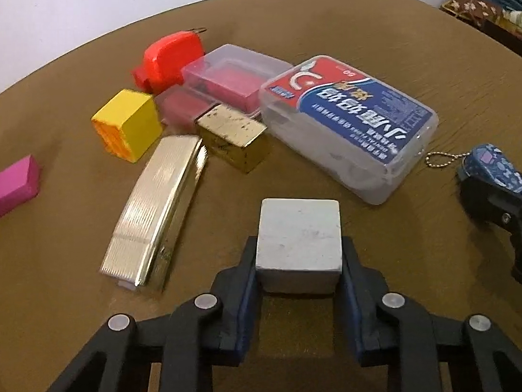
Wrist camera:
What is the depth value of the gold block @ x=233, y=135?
5.7 inches
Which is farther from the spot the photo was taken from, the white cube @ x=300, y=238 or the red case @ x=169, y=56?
the red case
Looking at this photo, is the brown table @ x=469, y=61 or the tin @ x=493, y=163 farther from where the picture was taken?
the brown table
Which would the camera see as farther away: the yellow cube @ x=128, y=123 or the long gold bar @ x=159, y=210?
the yellow cube
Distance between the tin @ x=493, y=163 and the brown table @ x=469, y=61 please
7.6 inches
